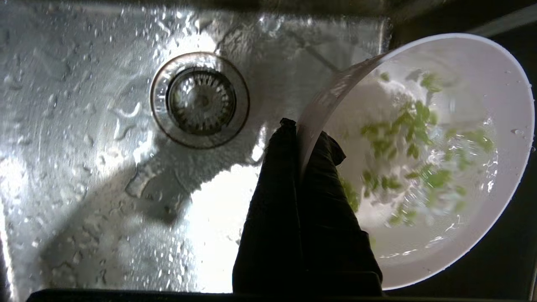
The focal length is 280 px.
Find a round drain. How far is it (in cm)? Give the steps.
Location: (200, 102)
Edges: (186, 54), (214, 147)
Size in the image = √((214 − 186)² + (147 − 54)²) = 97 px
Real size ≈ 11.3 cm
Depth = focal length × real size ÷ size in the image = 280 × 11.3 ÷ 97 = 32.6 cm
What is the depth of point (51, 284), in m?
0.350
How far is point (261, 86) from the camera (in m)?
0.335
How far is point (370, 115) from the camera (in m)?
0.165
